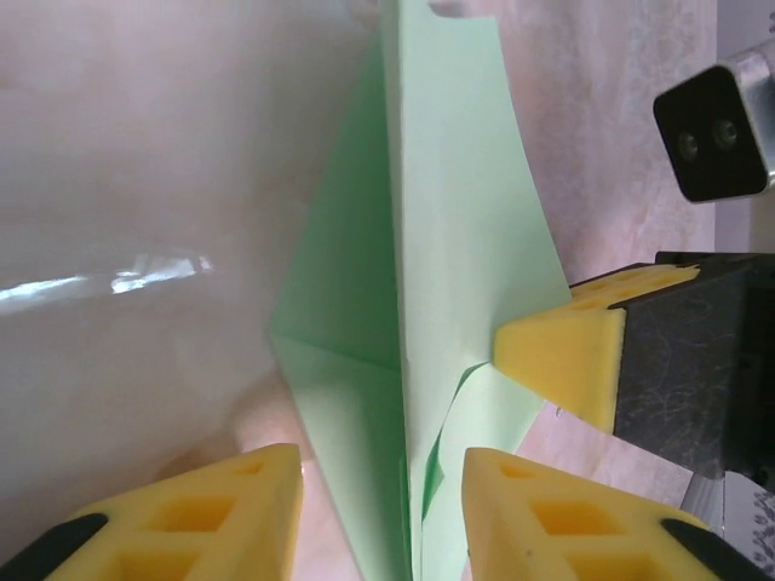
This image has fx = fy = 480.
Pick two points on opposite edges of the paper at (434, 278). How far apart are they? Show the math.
Actual size ≈ 14.9 cm
Endpoints: (348, 535), (504, 74)
Size in the image = √((504 − 348)² + (535 − 74)²) = 487 px
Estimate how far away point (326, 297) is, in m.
0.112
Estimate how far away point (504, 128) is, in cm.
15.8
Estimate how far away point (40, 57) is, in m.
0.069
